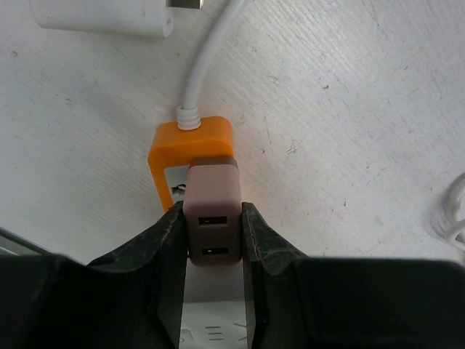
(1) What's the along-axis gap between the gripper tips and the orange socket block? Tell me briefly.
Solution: Roughly 2.6 cm.
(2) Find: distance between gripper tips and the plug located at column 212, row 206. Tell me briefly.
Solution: roughly 2.6 cm
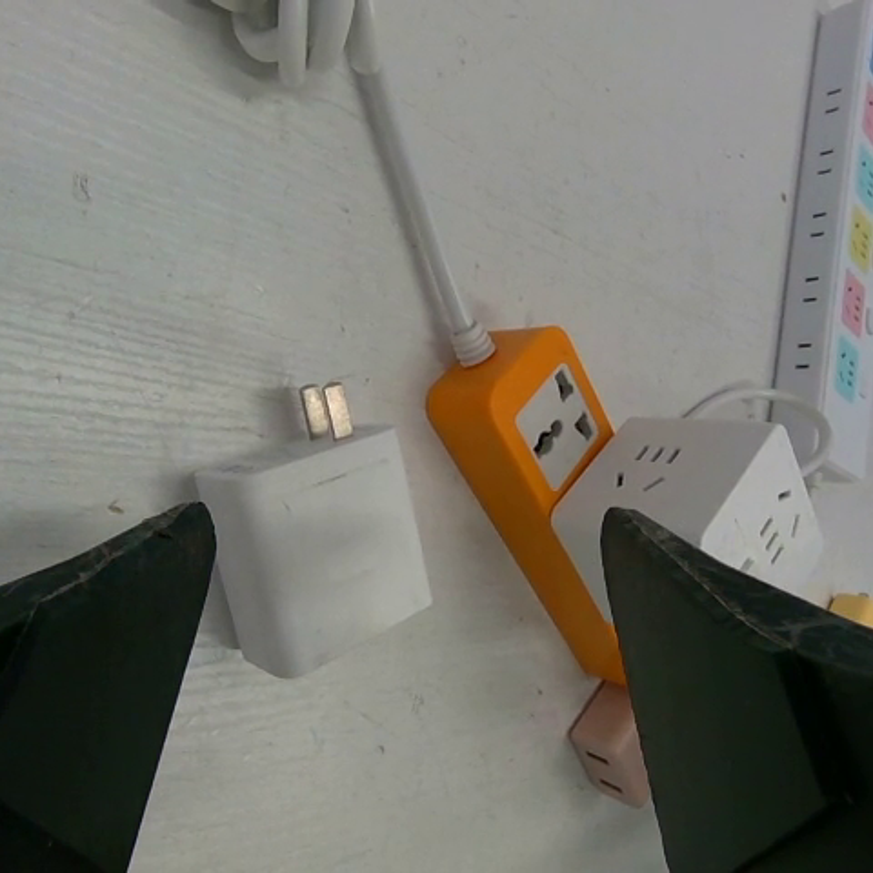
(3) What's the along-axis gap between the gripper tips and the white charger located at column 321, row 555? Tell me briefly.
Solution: Roughly 1.5 cm.
